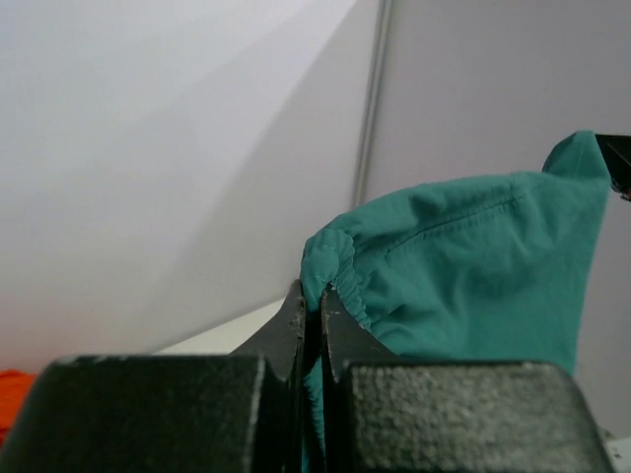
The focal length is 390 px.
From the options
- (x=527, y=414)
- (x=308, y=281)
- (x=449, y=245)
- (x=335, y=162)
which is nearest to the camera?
(x=527, y=414)

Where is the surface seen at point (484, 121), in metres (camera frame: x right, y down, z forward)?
(0.374, -0.266, 0.865)

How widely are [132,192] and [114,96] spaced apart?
0.589ft

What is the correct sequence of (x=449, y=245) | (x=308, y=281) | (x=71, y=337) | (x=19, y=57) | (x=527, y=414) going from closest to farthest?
1. (x=527, y=414)
2. (x=308, y=281)
3. (x=449, y=245)
4. (x=19, y=57)
5. (x=71, y=337)

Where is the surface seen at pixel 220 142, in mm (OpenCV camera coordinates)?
(-214, -211, 833)

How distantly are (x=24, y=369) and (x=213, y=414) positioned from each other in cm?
93.2

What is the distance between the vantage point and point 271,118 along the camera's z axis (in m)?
0.898

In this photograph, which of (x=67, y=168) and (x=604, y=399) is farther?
(x=604, y=399)

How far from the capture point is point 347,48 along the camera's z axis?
3.182ft

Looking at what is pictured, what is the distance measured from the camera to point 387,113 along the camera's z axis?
3.446ft

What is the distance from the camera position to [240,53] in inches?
30.61

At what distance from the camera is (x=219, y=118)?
808 mm

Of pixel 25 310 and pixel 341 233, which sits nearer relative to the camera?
pixel 341 233

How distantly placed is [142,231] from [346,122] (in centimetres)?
61.3

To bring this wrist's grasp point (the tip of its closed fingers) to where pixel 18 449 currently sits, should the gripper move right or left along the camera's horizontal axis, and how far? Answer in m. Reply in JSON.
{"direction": "left", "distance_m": 0.022}

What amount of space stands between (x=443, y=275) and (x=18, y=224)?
2.329 ft

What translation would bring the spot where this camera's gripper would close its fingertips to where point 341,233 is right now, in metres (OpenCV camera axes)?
(0.011, -0.020, 0.010)

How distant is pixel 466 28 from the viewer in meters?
0.840

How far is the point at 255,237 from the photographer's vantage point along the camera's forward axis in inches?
40.29

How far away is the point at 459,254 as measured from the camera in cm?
20.5

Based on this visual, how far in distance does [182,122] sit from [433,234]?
68.5cm

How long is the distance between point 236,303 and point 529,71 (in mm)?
887

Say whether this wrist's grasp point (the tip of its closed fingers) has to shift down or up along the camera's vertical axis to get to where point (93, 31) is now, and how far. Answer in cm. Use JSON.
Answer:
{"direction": "up", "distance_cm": 34.2}

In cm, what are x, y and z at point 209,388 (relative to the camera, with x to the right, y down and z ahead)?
(-0.9, 1.3, 3.3)

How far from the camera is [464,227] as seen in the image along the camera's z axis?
0.669 ft

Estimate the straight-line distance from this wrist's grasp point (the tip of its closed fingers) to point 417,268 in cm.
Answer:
7.3

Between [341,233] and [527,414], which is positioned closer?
[527,414]
